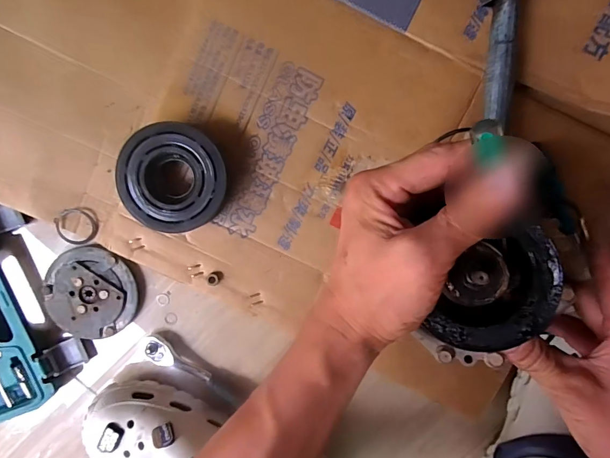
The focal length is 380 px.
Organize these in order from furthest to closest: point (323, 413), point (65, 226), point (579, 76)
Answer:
1. point (65, 226)
2. point (579, 76)
3. point (323, 413)

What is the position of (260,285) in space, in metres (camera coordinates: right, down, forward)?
(-0.047, 0.061, 0.408)

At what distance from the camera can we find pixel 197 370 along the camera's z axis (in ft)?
1.404

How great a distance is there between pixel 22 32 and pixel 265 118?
9.45 inches

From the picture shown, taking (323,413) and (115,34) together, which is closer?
(323,413)

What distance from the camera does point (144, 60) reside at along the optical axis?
0.376m

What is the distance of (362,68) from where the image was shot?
374 mm

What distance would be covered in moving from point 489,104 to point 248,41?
0.239 m

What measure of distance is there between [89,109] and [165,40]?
102 mm

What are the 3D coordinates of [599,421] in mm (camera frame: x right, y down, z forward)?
(171, 111, 221)

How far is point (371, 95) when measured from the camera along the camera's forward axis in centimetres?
38.0

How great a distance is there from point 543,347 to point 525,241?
8.1 centimetres

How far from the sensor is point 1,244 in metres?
0.412

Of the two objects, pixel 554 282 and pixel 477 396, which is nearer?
pixel 554 282

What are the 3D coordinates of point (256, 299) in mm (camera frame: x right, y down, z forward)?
(-53, 75, 408)

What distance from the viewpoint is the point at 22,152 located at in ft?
1.256

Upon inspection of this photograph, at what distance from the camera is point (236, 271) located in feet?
1.329

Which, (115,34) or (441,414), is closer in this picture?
(115,34)

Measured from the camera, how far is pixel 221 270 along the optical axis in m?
0.403

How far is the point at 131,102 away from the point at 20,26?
115 mm

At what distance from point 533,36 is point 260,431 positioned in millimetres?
415

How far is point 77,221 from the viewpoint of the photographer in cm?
40.0

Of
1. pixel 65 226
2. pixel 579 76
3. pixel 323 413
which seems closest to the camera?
pixel 323 413
